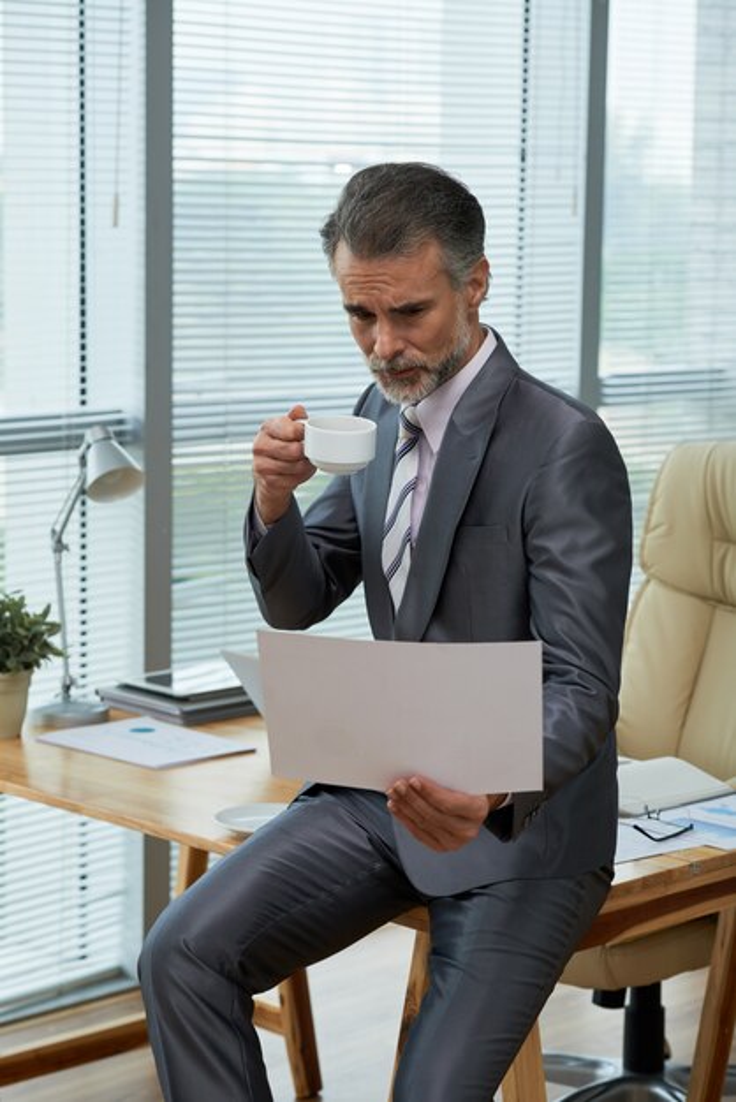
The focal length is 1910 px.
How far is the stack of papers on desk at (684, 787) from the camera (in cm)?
265.0
